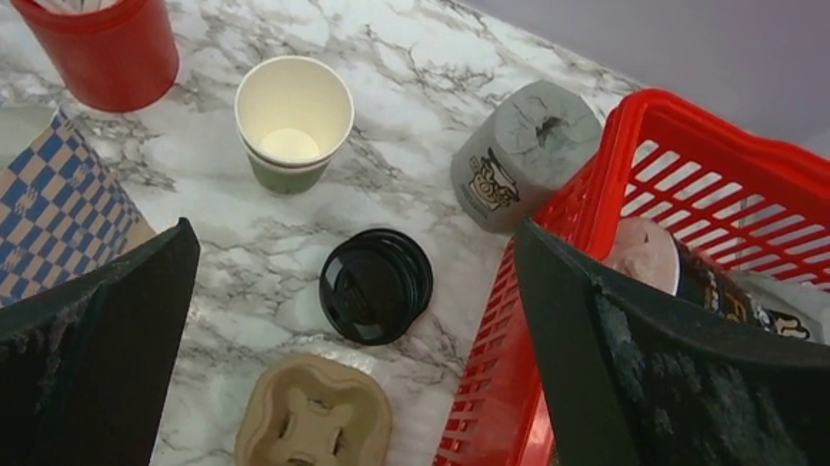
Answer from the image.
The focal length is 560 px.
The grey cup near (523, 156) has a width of 8.2 cm.
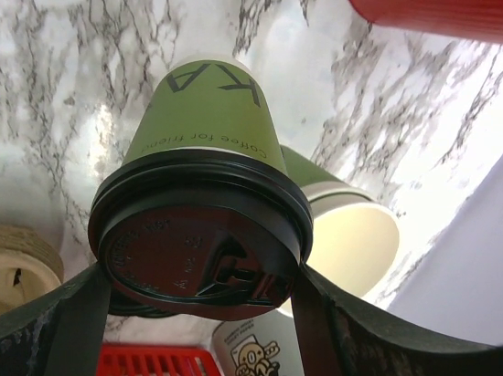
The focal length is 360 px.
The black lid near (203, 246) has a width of 8.1 cm.
